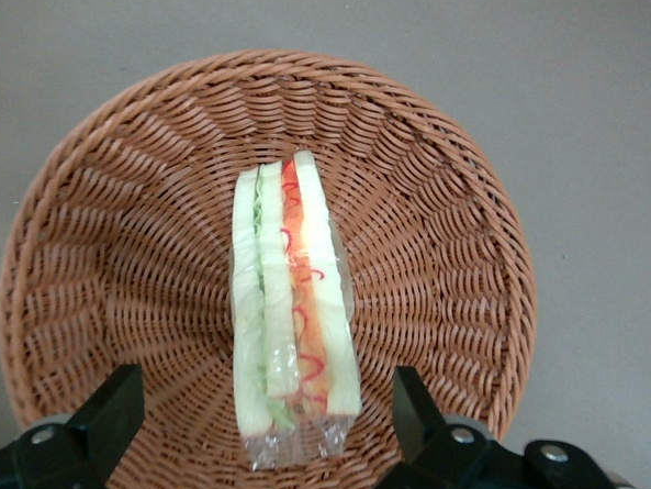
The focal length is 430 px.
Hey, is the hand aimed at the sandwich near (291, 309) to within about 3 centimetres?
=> Yes
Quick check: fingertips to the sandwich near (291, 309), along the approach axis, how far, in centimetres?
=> I'd say 2.2 centimetres.
